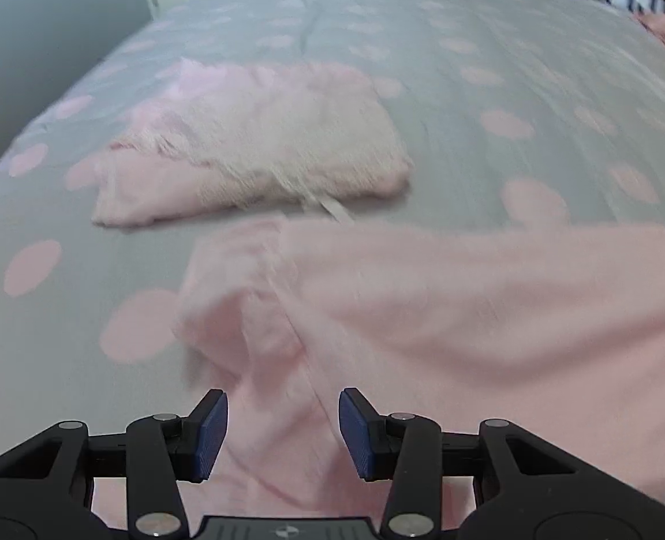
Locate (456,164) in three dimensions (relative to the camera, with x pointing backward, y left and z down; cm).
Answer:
(-43.0, -13.1, -11.0)

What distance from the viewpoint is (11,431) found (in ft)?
0.812

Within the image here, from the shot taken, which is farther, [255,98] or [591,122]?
[591,122]

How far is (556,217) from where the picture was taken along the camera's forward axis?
37.9 cm

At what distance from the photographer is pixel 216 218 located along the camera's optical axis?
381 mm

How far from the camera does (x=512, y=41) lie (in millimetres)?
730

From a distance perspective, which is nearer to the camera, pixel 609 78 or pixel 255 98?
pixel 255 98

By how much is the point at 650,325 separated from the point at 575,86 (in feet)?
1.660

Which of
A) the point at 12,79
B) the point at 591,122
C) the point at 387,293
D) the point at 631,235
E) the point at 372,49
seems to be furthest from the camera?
the point at 12,79

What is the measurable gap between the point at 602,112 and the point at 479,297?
0.510 metres

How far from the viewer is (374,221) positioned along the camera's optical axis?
37.2cm

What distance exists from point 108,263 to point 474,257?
1.020 feet

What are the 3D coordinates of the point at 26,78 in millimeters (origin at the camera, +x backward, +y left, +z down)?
(-1315, 1225, -825)

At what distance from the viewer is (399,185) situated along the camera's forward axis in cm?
37.1

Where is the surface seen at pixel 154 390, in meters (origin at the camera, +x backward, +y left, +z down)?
(-0.274, 0.123, 0.084)

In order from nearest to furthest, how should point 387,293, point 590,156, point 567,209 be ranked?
1. point 387,293
2. point 567,209
3. point 590,156

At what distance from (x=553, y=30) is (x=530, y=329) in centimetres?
94.6

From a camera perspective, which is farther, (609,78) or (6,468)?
(609,78)

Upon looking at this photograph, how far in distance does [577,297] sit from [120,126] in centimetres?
57.9

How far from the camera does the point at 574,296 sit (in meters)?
0.294

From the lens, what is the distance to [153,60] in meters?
0.712

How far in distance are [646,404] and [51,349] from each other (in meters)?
0.472

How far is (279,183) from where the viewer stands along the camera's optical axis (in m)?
0.356
